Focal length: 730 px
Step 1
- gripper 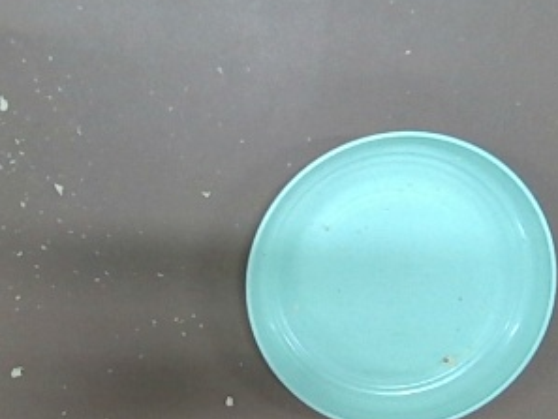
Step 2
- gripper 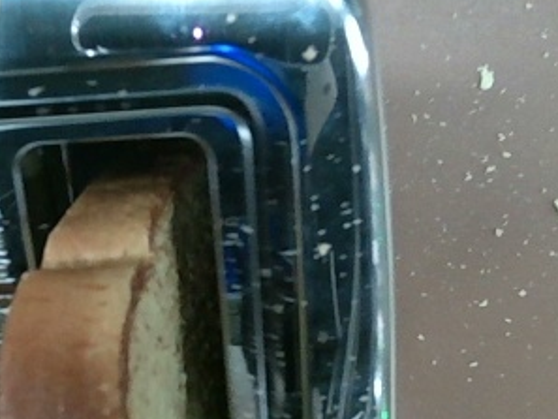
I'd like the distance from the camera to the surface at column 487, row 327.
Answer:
341 mm
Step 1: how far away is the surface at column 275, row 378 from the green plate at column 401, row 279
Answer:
111 mm
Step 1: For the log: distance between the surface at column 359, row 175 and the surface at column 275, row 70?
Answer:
87 mm
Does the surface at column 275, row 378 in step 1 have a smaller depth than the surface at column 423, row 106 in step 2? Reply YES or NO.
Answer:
NO
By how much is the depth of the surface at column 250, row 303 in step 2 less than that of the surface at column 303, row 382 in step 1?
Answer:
353 mm
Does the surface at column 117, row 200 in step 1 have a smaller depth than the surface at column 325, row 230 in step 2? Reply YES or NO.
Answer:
NO
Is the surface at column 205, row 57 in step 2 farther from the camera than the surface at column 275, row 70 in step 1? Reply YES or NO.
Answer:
NO
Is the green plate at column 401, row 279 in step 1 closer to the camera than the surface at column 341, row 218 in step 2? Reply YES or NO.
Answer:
NO
